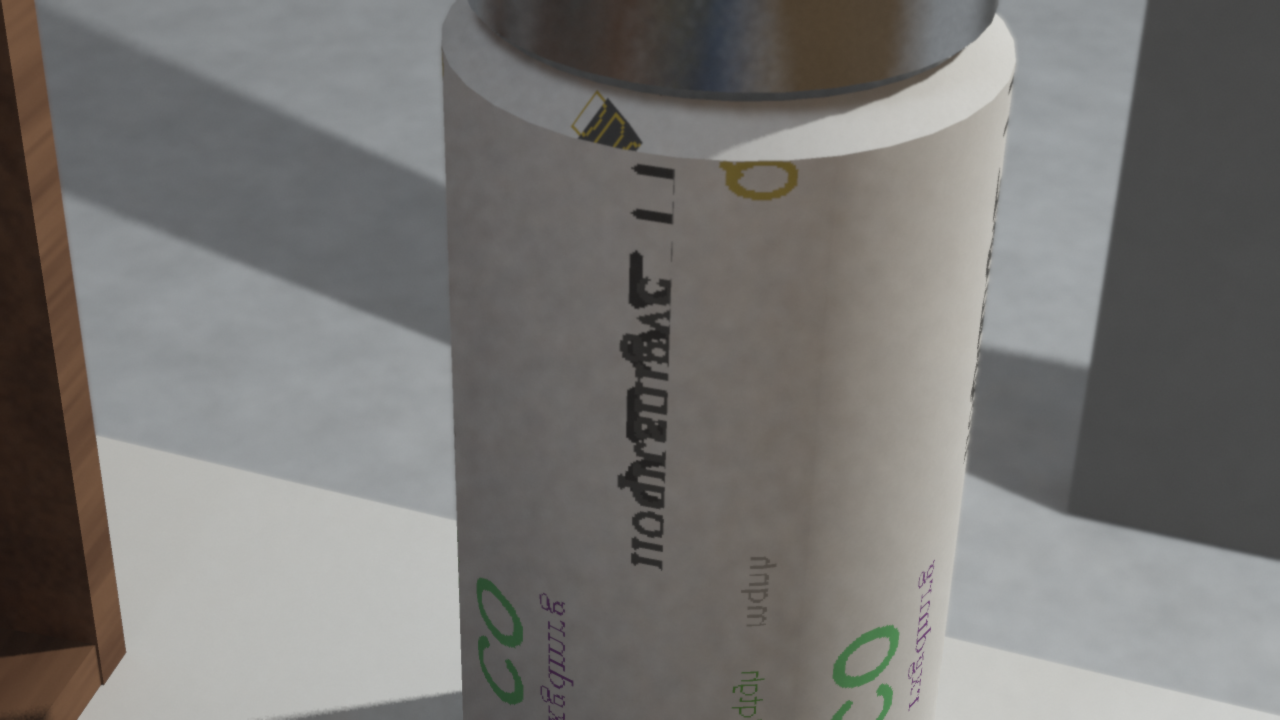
| the surface at (878, 691) → the surface at (304, 486) length (centimetres) | 15.7 |
| the surface at (450, 591) depth estimate (centimetres) | 38.2 |
| the surface at (304, 486) camera range (centimetres) | 40.9 |
